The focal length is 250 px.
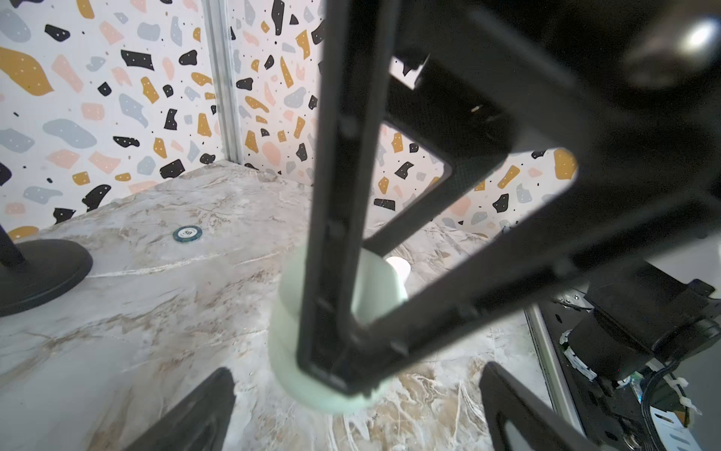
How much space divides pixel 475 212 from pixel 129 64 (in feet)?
2.424

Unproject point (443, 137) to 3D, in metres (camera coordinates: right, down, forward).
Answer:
(0.036, -0.038, 0.103)

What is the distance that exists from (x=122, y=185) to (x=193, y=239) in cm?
22.7

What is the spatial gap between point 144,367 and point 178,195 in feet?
1.137

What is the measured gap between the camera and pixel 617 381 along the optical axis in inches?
11.66

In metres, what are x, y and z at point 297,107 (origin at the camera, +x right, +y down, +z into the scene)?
(-0.142, -0.295, 0.612)

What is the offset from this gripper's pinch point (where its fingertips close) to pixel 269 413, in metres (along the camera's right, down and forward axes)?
(-0.079, 0.100, 0.138)

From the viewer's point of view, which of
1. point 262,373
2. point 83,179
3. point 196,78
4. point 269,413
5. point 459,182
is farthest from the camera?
point 196,78

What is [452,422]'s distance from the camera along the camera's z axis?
0.816ft

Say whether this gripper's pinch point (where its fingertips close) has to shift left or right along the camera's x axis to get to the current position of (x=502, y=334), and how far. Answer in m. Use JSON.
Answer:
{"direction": "right", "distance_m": 0.200}

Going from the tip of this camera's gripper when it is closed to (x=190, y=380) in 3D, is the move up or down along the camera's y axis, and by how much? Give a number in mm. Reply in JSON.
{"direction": "down", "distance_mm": 78}

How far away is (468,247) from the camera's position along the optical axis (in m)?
0.499

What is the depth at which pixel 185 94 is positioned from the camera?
1.802 feet

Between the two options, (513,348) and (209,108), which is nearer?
(513,348)

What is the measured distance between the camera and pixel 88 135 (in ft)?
1.359

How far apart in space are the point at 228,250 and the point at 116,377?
19.0cm

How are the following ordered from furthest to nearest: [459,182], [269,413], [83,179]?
1. [83,179]
2. [269,413]
3. [459,182]

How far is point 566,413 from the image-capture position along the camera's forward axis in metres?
0.268

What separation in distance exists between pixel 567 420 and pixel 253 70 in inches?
31.25

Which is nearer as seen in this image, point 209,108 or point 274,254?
point 274,254

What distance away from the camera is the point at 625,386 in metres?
0.298

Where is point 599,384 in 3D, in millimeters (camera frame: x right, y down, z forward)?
(286, 160, 295)

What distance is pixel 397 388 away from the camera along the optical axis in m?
0.266

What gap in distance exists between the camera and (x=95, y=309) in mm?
286

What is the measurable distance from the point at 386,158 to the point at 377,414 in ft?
1.620

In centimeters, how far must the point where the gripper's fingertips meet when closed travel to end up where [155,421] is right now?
22.9

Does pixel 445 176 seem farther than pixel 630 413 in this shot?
No
